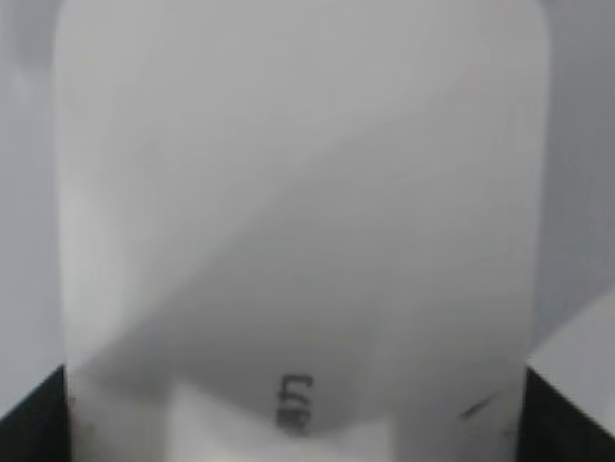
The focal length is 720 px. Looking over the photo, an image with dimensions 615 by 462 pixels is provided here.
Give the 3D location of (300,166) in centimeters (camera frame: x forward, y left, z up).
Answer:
(9.1, 0.1, 0.8)

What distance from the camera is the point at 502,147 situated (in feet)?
0.303

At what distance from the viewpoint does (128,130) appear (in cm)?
9.1

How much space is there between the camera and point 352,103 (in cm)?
9.1

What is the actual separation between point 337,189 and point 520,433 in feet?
0.137

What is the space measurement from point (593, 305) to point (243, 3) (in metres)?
0.087

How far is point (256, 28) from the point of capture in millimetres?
89

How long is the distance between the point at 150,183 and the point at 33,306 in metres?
0.059

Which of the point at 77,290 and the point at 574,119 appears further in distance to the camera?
the point at 574,119

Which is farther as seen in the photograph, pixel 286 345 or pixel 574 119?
pixel 574 119

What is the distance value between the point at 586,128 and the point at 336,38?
0.058 m

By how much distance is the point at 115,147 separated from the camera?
9.1 cm

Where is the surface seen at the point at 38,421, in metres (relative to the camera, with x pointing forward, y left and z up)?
(0.092, 0.035, -0.025)

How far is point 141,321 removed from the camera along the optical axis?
3.73 inches

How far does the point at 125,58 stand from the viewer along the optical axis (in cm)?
9.0

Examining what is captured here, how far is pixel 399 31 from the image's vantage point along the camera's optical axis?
9.0cm

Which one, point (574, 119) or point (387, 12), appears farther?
point (574, 119)

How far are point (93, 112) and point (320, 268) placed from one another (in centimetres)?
3.5

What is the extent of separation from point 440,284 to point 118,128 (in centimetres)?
4.6

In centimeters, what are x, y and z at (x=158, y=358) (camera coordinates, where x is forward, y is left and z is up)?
(9.6, 2.0, -1.7)

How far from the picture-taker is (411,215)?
3.65 inches
